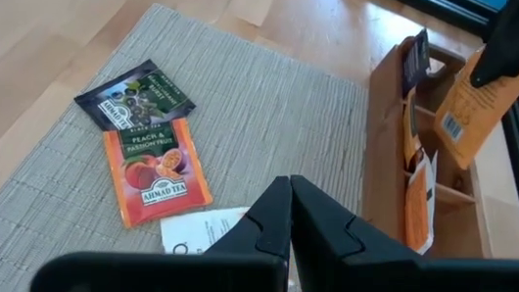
Q: The thin orange sachet at pixel 162,187 — how wide is it in reality?
A: About 6.3 cm.
